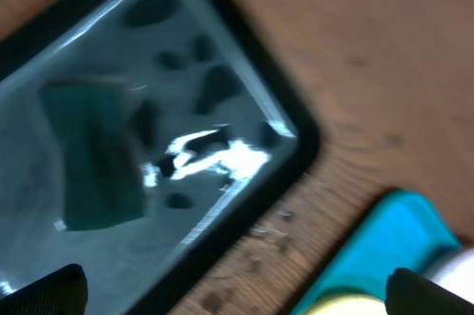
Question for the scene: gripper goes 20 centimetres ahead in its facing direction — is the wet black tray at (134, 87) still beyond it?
Nope.

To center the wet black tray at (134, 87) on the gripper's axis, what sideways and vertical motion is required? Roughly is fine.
7 centimetres left / 3 centimetres up.

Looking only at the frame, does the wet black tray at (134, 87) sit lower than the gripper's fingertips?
Nope.

